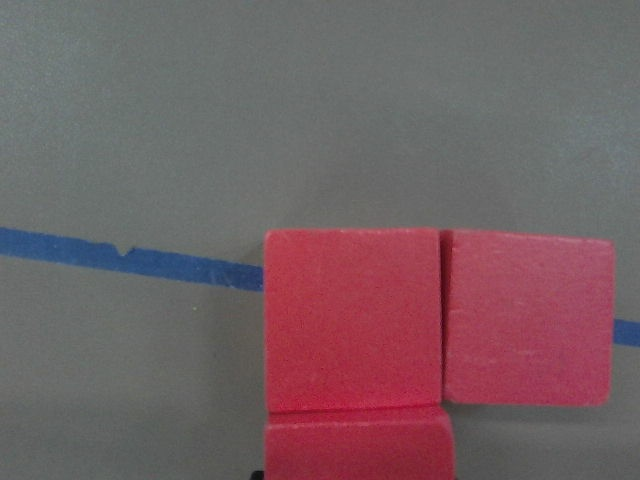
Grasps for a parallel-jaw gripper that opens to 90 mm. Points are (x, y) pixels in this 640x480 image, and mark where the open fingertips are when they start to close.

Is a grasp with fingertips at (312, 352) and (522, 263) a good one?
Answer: No

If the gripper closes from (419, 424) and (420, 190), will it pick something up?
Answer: Yes

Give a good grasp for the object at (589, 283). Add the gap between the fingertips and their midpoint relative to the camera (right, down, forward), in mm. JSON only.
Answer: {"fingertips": [[416, 412], [419, 202]], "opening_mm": 74, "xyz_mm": [35, 23, 165]}

